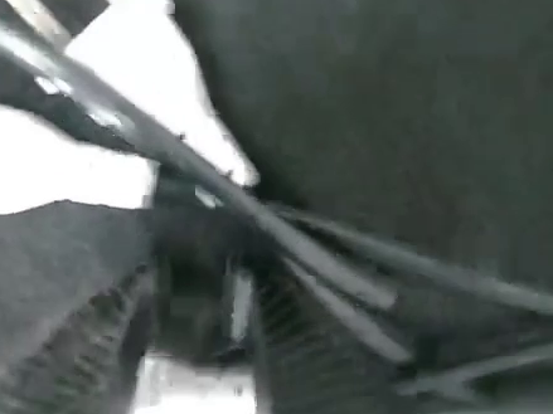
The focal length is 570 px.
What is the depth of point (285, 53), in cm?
9.5
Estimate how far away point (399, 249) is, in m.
0.11
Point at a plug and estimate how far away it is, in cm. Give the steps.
Position in the image: (1, 160)
Endpoints: (3, 105), (11, 213)
Apparent span = √((11 - 3)² + (213 - 105)²) = 108 px
True span ≈ 1.9 cm
Depth = focal length · true span / apparent span = 570 · 1.9 / 108 = 10.0 cm
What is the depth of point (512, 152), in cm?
9.7
